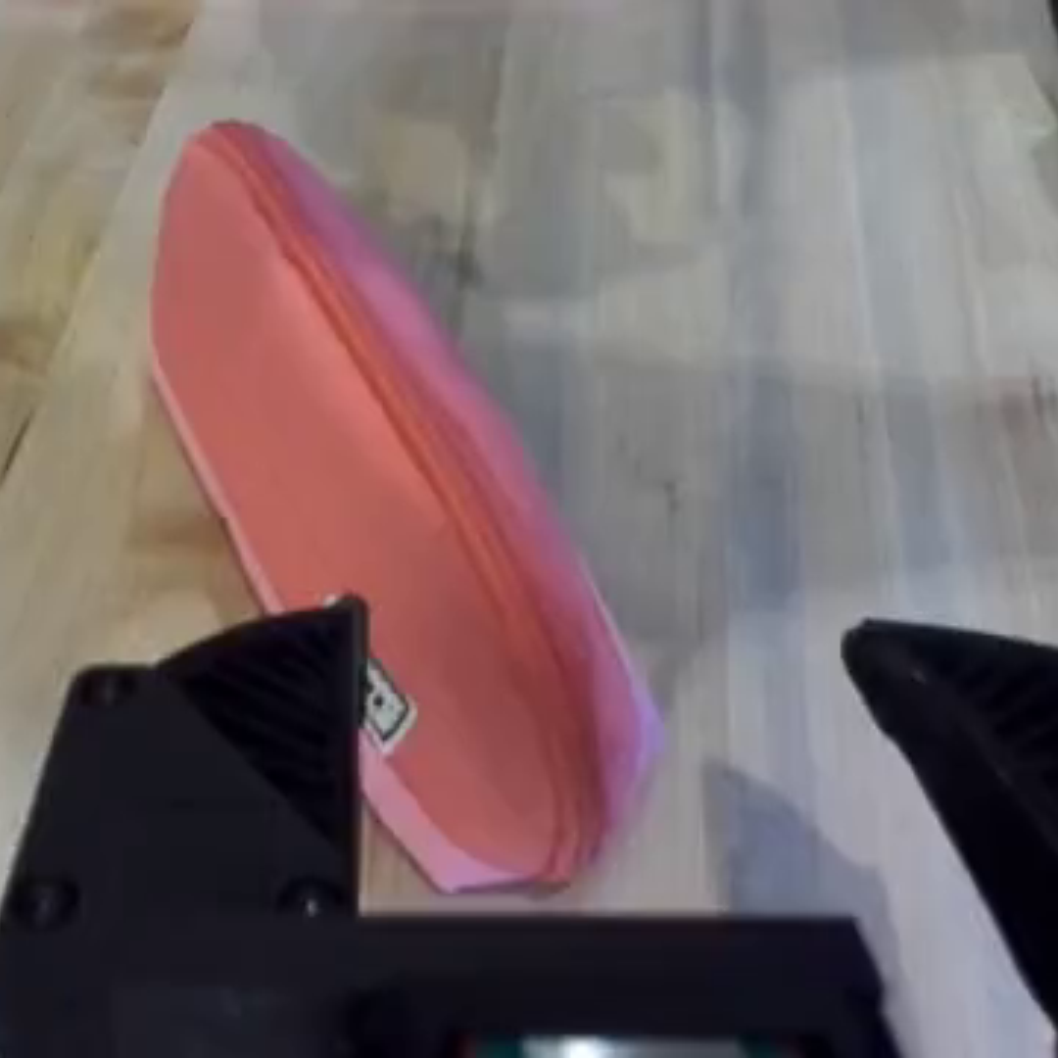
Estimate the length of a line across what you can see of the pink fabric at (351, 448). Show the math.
Real span ≈ 20.8 cm
Edge pixels: (189, 147), (577, 868)
Span in the image = √((577 − 189)² + (868 − 147)²) = 819 px
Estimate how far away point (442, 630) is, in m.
0.234
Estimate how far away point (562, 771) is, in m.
0.228
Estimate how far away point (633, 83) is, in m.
0.448
